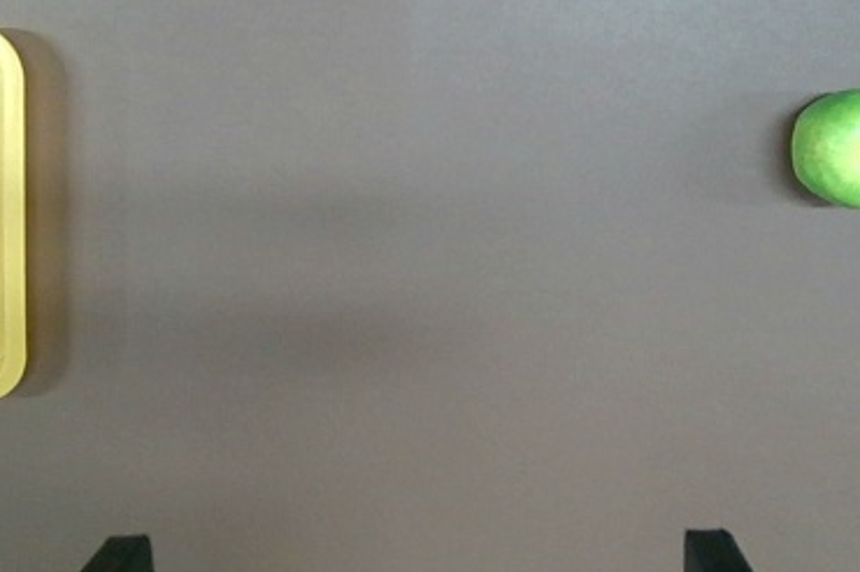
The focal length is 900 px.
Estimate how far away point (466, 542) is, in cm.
67.5
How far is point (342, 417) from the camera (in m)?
0.66
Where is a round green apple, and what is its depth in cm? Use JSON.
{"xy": [858, 138], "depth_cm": 56.0}
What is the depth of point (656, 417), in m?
0.66
